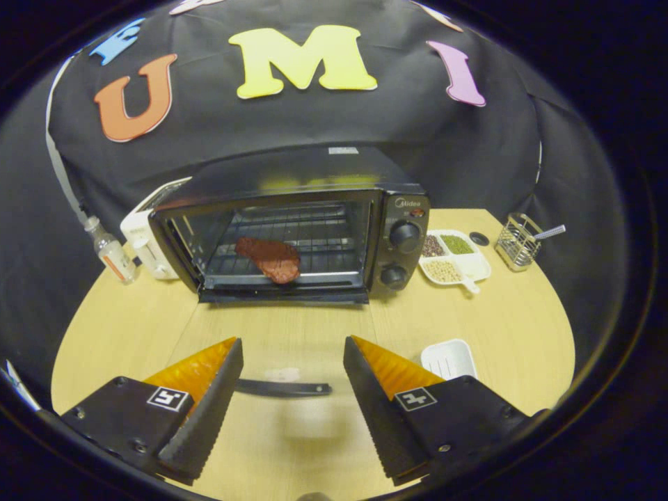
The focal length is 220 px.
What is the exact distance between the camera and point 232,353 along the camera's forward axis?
4.47 inches

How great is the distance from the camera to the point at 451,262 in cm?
38.5

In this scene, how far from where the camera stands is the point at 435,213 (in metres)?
0.558

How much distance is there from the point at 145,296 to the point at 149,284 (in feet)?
0.130

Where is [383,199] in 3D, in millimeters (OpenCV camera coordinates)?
(52, -59, 221)

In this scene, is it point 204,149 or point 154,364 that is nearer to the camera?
point 154,364

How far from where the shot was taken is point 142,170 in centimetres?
43.2

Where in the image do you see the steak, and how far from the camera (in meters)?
(269, 259), 0.317 meters

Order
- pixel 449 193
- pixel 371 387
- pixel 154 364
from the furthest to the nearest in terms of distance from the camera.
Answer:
pixel 449 193, pixel 154 364, pixel 371 387

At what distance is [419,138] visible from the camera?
52.2 centimetres

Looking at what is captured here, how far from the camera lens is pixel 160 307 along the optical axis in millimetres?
305

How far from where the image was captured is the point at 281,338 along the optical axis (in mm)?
281

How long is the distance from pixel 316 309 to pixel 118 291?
46.2 centimetres

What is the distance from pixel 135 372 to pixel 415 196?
0.468 meters

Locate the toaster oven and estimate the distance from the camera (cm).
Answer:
(300,229), 42.7 cm

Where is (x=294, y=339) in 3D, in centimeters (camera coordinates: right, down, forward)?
(-5.0, 13.9, 28.1)

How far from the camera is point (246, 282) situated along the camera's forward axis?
0.318m

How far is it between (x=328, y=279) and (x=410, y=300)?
0.455 ft

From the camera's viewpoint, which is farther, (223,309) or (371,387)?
(223,309)
